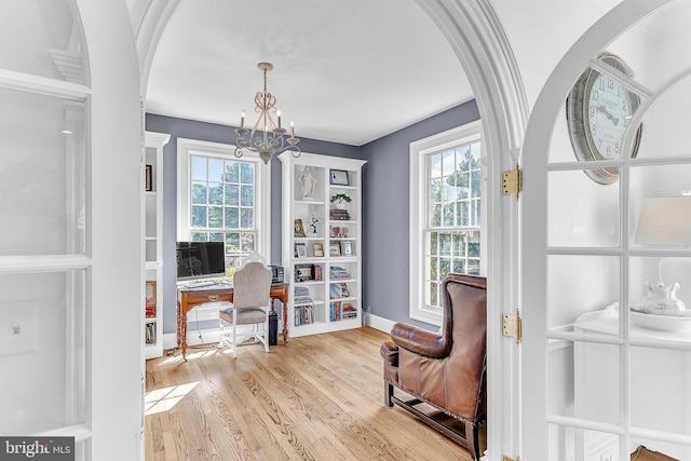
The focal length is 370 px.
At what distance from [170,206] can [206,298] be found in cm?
119

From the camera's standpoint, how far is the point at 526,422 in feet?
4.58

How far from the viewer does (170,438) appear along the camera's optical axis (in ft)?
7.79

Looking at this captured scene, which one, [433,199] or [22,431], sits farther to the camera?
[433,199]

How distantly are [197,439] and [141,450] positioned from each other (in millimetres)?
1665

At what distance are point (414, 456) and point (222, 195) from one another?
3.62 metres

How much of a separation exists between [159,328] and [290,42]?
10.6ft

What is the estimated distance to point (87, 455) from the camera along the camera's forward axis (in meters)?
0.73

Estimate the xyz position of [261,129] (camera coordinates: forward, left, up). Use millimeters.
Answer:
(4594, 1051, 1274)

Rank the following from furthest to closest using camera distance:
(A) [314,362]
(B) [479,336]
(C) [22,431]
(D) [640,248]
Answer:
(A) [314,362]
(B) [479,336]
(D) [640,248]
(C) [22,431]

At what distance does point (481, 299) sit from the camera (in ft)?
7.08

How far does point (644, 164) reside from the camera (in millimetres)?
1237

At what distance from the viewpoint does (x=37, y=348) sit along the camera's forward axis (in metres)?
0.75

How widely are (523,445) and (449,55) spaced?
2.65 meters

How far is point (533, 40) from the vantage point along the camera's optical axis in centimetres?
159

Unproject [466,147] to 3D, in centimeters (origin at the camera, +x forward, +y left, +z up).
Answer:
(399, -132, 91)

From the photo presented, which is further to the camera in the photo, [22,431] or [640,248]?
[640,248]

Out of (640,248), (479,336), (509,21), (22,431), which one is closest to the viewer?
(22,431)

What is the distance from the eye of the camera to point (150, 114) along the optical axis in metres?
4.16

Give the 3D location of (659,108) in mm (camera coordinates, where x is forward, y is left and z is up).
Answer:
(1234, -1058, 412)

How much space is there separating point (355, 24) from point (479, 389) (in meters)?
2.45

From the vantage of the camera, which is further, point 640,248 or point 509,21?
point 509,21

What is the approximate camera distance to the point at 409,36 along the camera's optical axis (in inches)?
103
